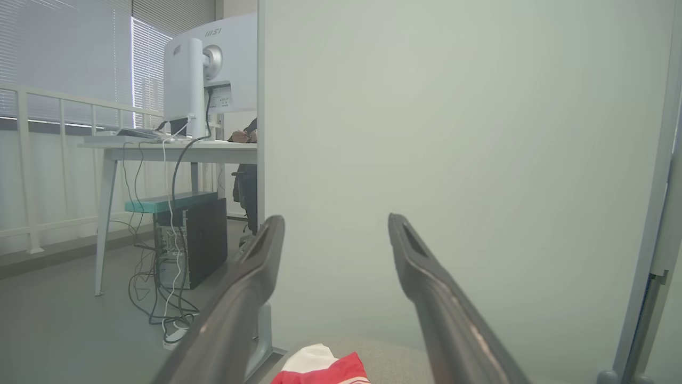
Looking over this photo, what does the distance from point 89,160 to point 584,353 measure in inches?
115.54

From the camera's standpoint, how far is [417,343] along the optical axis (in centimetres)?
71.5

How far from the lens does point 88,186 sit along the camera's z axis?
191.2 centimetres

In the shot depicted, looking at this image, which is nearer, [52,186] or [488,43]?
[488,43]

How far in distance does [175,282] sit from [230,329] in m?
1.589

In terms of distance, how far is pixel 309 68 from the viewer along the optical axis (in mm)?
728

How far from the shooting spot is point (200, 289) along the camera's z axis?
1.450 metres

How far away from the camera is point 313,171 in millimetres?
761

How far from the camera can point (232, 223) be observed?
3134mm

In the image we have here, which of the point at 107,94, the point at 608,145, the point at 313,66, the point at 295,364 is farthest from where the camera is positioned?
the point at 107,94

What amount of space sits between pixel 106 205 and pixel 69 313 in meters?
0.548

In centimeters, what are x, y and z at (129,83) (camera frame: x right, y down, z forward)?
(-200.2, -115.7, 237.5)

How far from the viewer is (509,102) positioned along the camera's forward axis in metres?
0.593

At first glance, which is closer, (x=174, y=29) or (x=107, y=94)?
(x=107, y=94)

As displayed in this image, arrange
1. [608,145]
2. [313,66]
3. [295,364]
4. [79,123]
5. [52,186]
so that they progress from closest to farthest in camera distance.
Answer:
[295,364] → [608,145] → [313,66] → [52,186] → [79,123]

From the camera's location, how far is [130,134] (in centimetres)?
109.4

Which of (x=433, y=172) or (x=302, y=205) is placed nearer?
(x=433, y=172)

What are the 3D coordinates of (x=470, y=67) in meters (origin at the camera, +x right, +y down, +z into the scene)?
(0.307, -0.328, 0.608)

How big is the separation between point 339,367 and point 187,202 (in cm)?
125.6

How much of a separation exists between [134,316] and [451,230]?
1.452m

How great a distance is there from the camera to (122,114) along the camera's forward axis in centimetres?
223.7

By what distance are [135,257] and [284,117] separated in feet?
6.128

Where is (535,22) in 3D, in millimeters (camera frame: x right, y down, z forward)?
(433, -408, 553)
